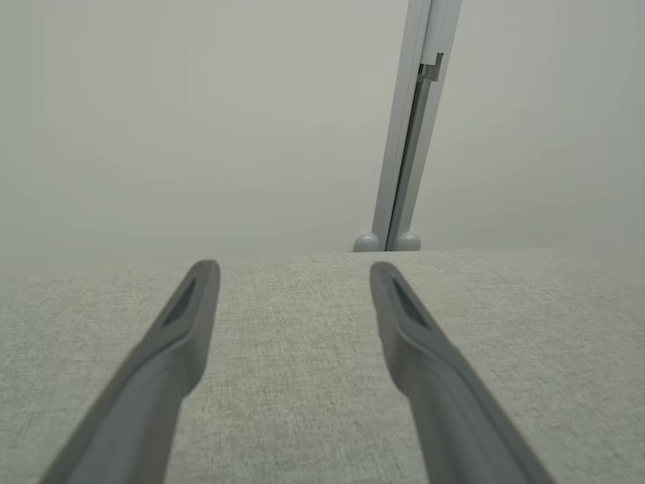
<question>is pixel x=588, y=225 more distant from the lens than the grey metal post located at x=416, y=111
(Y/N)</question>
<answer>Y</answer>
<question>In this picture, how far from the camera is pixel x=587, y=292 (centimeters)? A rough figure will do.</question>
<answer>The depth is 27 cm.</answer>
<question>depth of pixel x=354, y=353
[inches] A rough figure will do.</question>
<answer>8 in.</answer>
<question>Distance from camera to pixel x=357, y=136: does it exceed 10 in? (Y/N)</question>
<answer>Y</answer>
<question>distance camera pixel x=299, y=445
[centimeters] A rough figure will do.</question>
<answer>It's 15 cm away.</answer>
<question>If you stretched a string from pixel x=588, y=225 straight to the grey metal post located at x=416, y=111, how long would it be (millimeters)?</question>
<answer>Somewhere around 390 mm.</answer>
